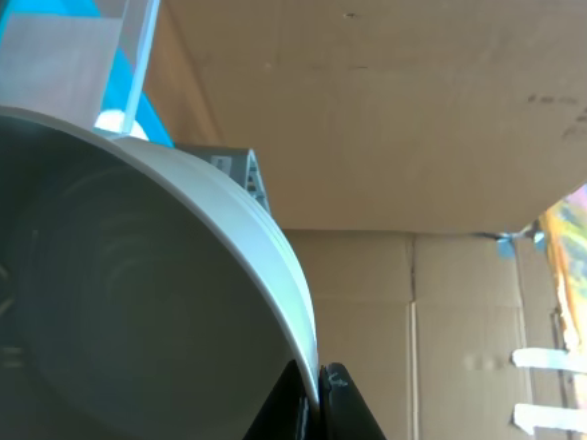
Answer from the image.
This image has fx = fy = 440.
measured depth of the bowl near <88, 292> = 13.4 centimeters
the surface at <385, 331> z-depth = 120.5 centimeters
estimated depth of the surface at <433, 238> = 128.6 centimeters
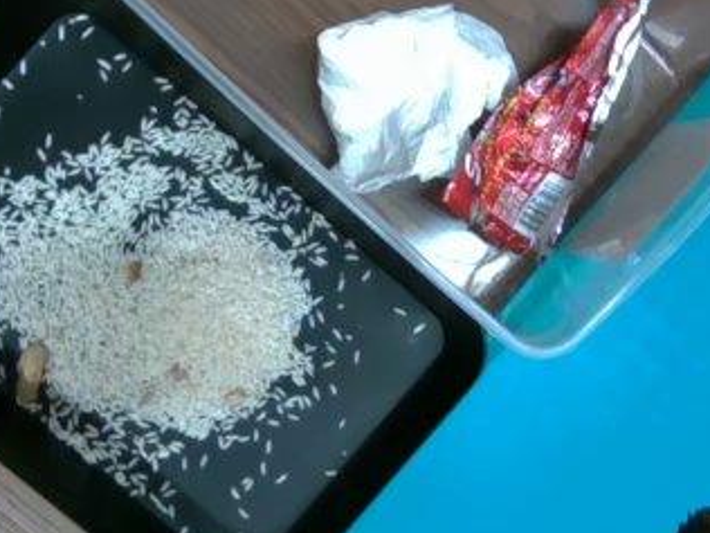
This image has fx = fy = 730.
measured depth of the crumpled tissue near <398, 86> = 32.1 centimeters
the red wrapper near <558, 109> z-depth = 33.7 centimeters
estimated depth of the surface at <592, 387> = 37.7 centimeters
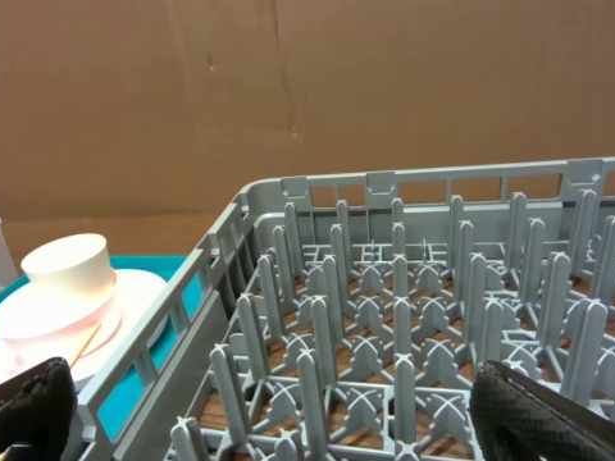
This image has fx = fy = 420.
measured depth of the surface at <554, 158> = 54.6 centimeters
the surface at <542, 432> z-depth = 7.5 centimeters
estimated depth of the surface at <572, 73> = 50.1 centimeters
